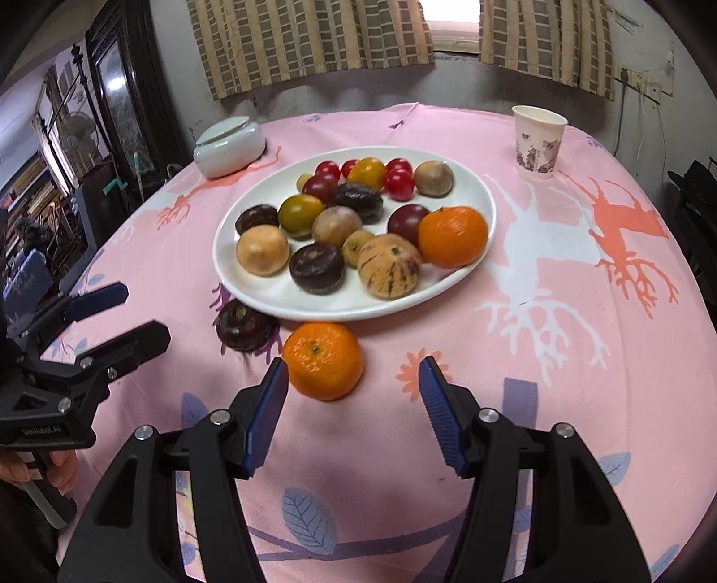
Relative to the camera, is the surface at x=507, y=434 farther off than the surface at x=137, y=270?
No.
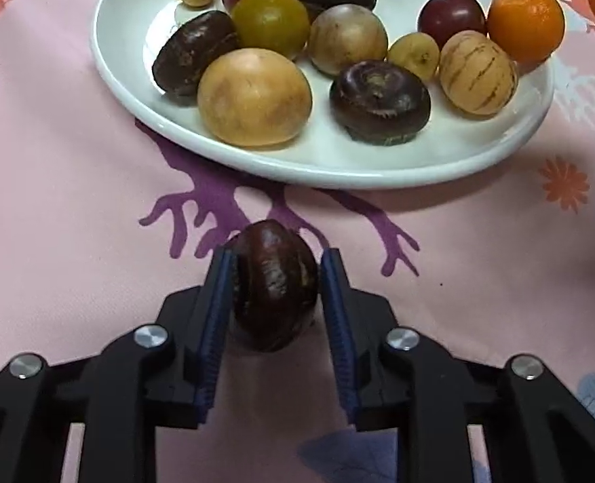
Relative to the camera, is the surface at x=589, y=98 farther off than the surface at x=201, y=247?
Yes.
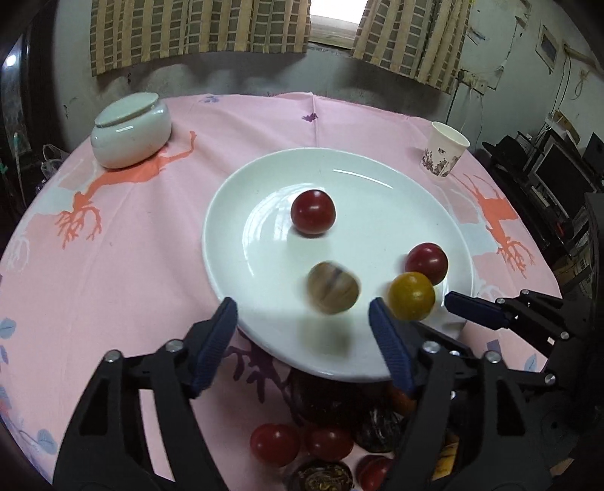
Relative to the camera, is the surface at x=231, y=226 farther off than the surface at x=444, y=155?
No.
